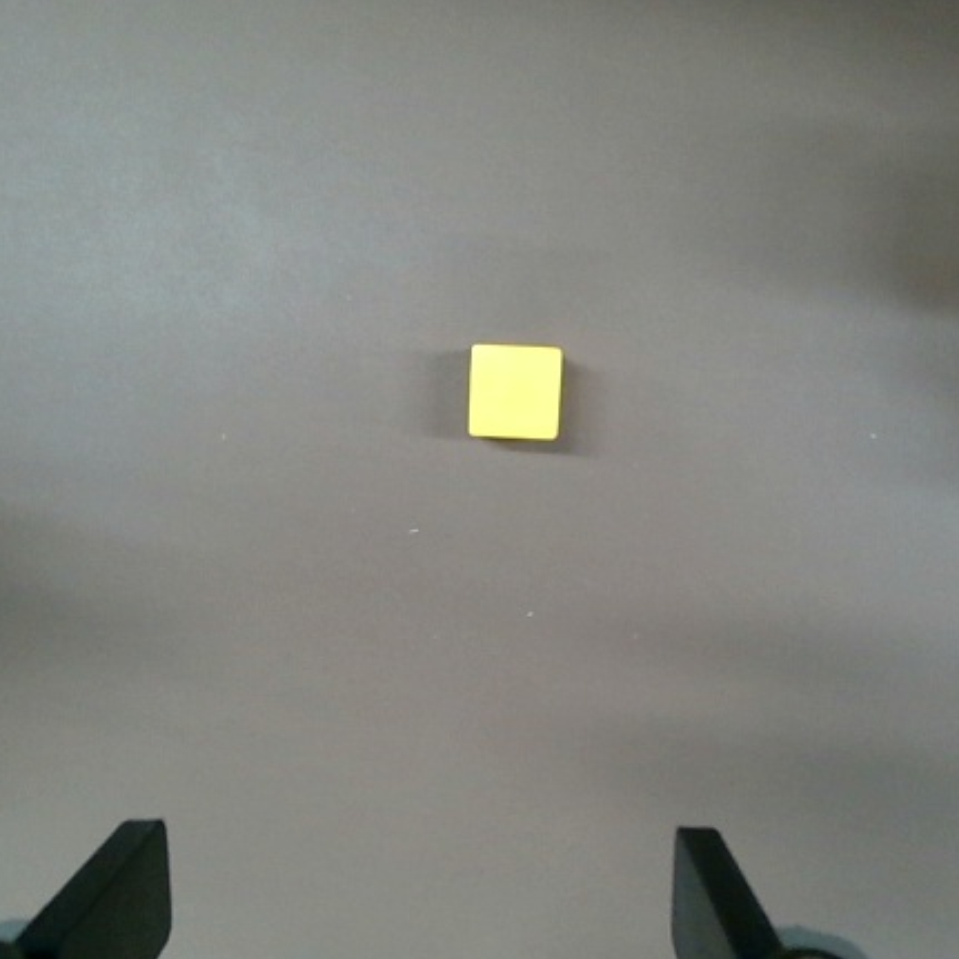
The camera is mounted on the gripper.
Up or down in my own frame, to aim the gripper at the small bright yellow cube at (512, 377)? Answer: The gripper should go up.
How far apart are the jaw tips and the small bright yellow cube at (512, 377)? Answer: The gap is 13.4 inches.
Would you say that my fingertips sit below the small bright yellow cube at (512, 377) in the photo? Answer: Yes.
